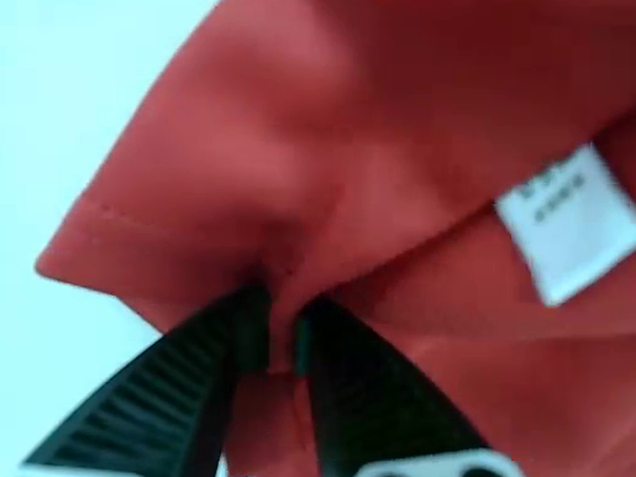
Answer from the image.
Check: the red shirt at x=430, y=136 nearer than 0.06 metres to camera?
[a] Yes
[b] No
b
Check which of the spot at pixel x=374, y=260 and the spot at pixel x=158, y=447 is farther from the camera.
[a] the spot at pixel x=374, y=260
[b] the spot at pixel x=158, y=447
a
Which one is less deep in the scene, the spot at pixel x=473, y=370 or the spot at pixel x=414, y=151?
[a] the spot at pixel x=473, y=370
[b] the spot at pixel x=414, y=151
b
